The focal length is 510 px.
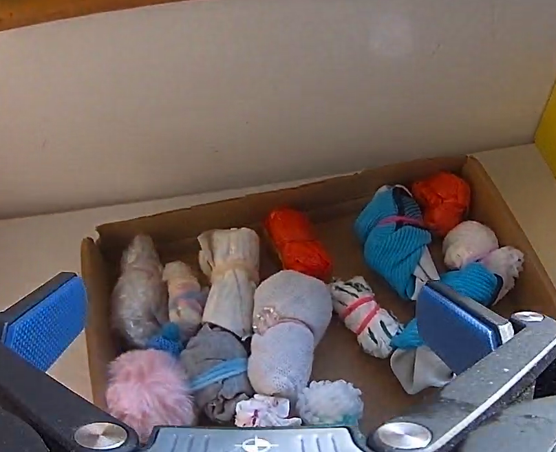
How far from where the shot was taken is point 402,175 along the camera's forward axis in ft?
1.370

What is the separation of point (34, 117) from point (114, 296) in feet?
0.497

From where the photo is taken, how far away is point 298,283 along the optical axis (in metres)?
0.349

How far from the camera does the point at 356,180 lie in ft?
1.345

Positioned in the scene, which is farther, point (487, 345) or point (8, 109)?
point (8, 109)

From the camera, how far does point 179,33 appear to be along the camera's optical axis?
0.335 meters

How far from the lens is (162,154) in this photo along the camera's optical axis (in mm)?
422

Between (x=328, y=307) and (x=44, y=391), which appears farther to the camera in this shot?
(x=328, y=307)

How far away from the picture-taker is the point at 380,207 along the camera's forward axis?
0.395 metres

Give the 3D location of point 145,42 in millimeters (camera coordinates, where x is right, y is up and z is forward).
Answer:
(-91, 125, 337)

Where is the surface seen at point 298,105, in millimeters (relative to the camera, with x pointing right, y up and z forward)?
(17, 94, 404)

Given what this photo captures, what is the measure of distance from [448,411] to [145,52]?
0.333 m

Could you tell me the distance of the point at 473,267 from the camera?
1.175 ft

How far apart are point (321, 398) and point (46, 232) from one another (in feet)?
0.919

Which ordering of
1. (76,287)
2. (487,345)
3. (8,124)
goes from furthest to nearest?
(8,124)
(76,287)
(487,345)

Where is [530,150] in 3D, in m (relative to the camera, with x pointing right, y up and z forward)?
(0.258, 0.072, 0.489)

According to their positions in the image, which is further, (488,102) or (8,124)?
(488,102)

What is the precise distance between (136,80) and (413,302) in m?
0.265

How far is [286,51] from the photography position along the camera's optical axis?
0.362 m

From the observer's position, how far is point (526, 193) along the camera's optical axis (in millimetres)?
459

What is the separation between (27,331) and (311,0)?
0.296m

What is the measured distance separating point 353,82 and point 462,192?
0.125 meters

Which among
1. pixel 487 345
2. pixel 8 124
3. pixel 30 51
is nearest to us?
pixel 487 345
